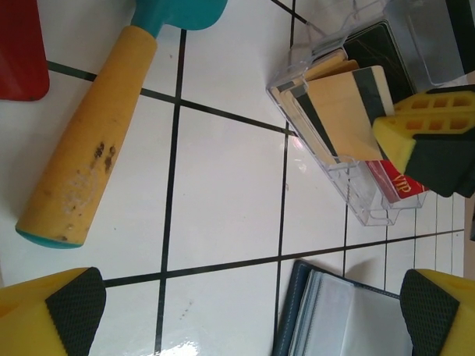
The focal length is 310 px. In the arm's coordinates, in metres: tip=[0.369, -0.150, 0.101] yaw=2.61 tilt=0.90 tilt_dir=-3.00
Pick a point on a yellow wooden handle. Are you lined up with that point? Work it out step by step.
Yellow wooden handle: pixel (86, 145)
Going straight down, the gripper lands at: (127, 243)
Gap right in the image: about -0.028 m
Gap up in the image: about 0.046 m
Image right, in the arm's axes = (cos(yaw), sin(yaw)) = (cos(2.61), sin(2.61)) = (-0.862, 0.507)
Image up, in the arm's axes = (-sin(yaw), cos(yaw)) = (-0.507, -0.862)
Move = gap right * image right + gap up * image up = -0.028 * (-0.862, 0.507) + 0.046 * (-0.507, -0.862) = (0.001, -0.054) m
Target = tip + move = (0.369, -0.150) + (0.001, -0.054) = (0.370, -0.204) m
Distance to move = sqrt(0.001^2 + (-0.054)^2) = 0.054 m
Lined up (within 0.02 m)? 0.054 >= 0.02, so no
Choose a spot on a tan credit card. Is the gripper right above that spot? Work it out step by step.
Tan credit card: pixel (343, 110)
Going straight down, the gripper lands at: (127, 243)
Gap right in the image: about 0.140 m
Gap up in the image: about 0.086 m
Image right, in the arm's axes = (cos(yaw), sin(yaw)) = (cos(2.61), sin(2.61)) = (-0.862, 0.507)
Image up, in the arm's axes = (-sin(yaw), cos(yaw)) = (-0.507, -0.862)
Move = gap right * image right + gap up * image up = 0.140 * (-0.862, 0.507) + 0.086 * (-0.507, -0.862) = (-0.164, -0.003) m
Target = tip + move = (0.369, -0.150) + (-0.164, -0.003) = (0.205, -0.153) m
Distance to move = sqrt((-0.164)^2 + (-0.003)^2) = 0.164 m
Lined up (within 0.02 m)? 0.164 >= 0.02, so no
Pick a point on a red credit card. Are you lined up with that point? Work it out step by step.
Red credit card: pixel (399, 184)
Going straight down, the gripper lands at: (127, 243)
Gap right in the image: about 0.252 m
Gap up in the image: about 0.032 m
Image right, in the arm's axes = (cos(yaw), sin(yaw)) = (cos(2.61), sin(2.61)) = (-0.862, 0.507)
Image up, in the arm's axes = (-sin(yaw), cos(yaw)) = (-0.507, -0.862)
Move = gap right * image right + gap up * image up = 0.252 * (-0.862, 0.507) + 0.032 * (-0.507, -0.862) = (-0.233, 0.100) m
Target = tip + move = (0.369, -0.150) + (-0.233, 0.100) = (0.136, -0.050) m
Distance to move = sqrt((-0.233)^2 + 0.100^2) = 0.254 m
Lined up (within 0.02 m)? 0.254 >= 0.02, so no
